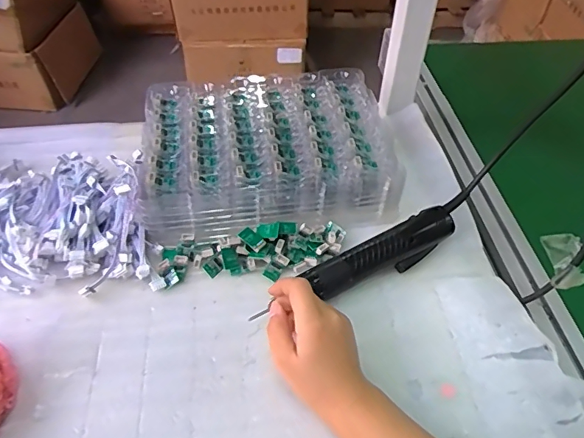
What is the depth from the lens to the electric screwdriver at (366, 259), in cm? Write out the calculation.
Edge pixels: (313, 288), (451, 216)
Physical size parallel to the image plane: about 15.7 cm
Size in pixels = sqrt((451 - 313)^2 + (288 - 216)^2) = 156 px
Focal length: about 460 px
Distance = focal length * physical size / size in pixels = 460 * 15.7 / 156 = 46.3 cm
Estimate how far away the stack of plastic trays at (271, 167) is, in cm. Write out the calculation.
Edge pixels: (140, 187), (401, 167)
Physical size parallel to the image plane: about 31.7 cm
Size in pixels = sqrt((401 - 140)^2 + (187 - 167)^2) = 262 px
Distance = focal length * physical size / size in pixels = 460 * 31.7 / 262 = 55.7 cm
